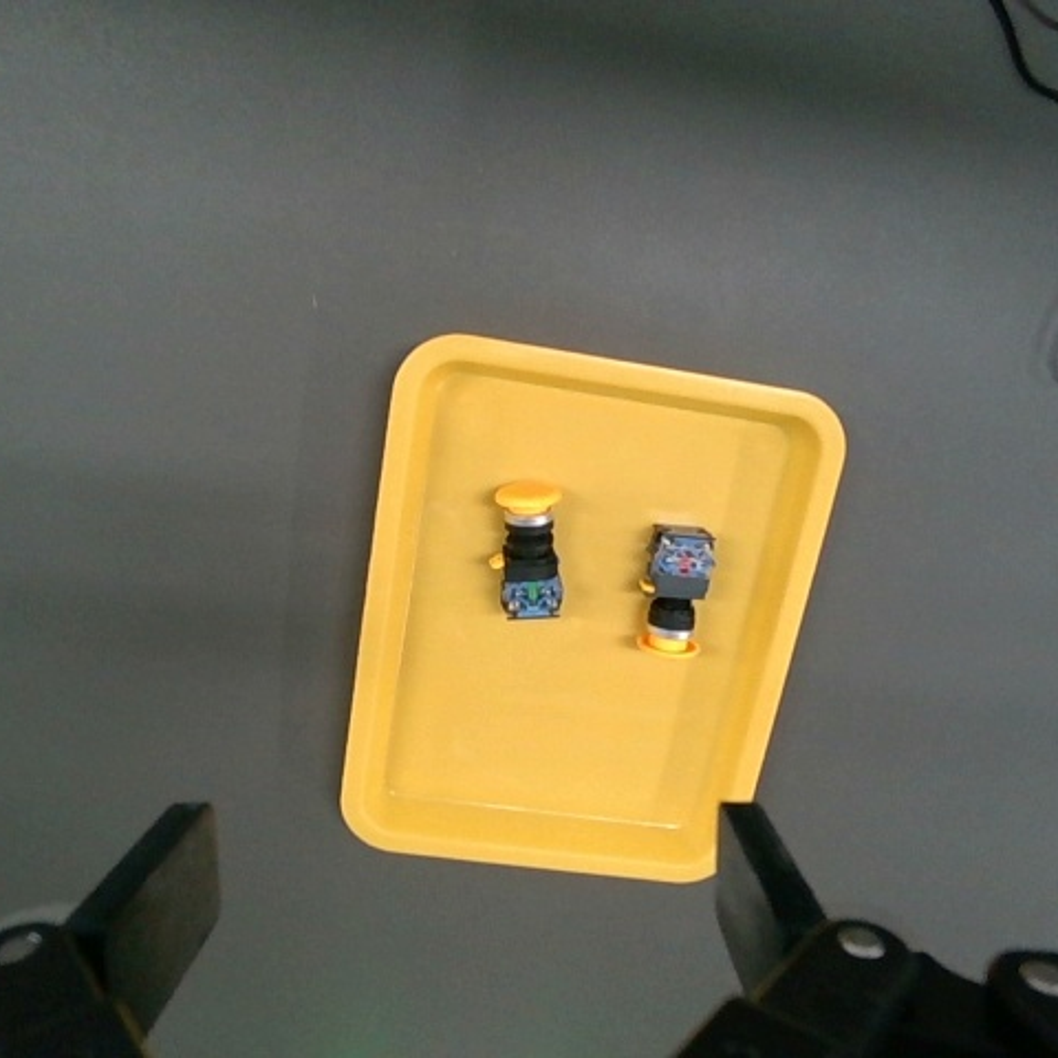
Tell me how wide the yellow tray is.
10.4 inches

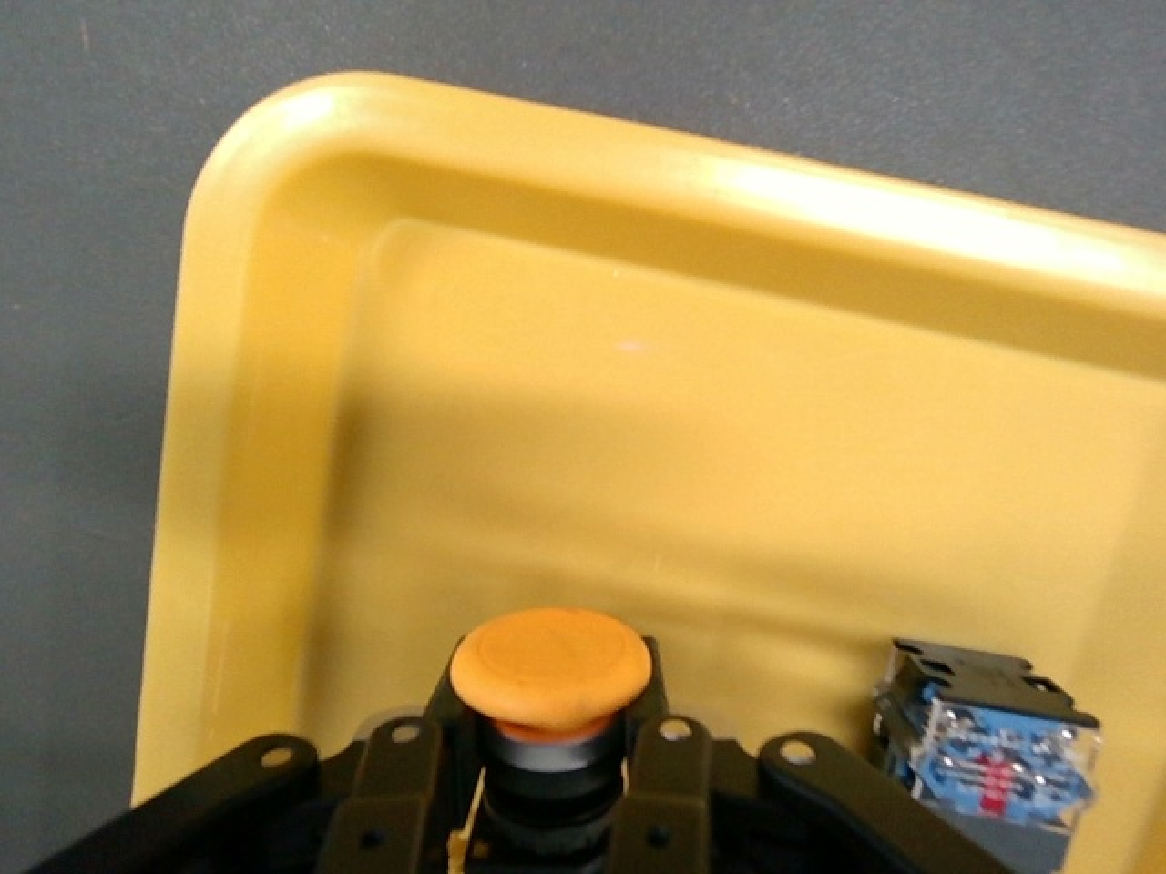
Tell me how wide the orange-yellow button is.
1.4 inches

